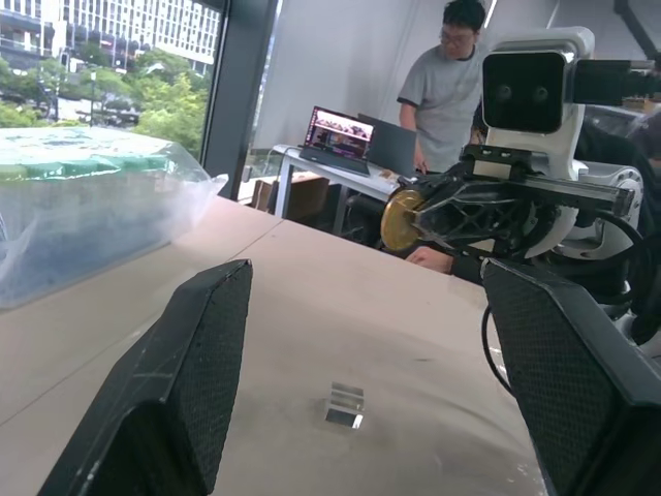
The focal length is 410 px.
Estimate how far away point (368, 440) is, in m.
0.321
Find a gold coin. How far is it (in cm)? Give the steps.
Position in the image: (400, 235)
Opposite edges: (397, 251), (404, 190)
Size in pixels = sqrt((404 - 397)**2 + (251 - 190)**2) = 61 px
Real size ~ 2.4 cm
Distance from the camera = focal length * real size / size in pixels = 410 * 2.4 / 61 = 16.1 cm
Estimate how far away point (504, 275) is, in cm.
9.4
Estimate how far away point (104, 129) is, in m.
0.510
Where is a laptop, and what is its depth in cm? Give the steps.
Position in the image: (338, 140)
Opposite edges: (307, 132), (369, 149)
Size in pixels = sqrt((369 - 307)**2 + (149 - 132)**2) = 64 px
Real size ~ 26.3 cm
Distance from the camera = focal length * real size / size in pixels = 410 * 26.3 / 64 = 168.5 cm
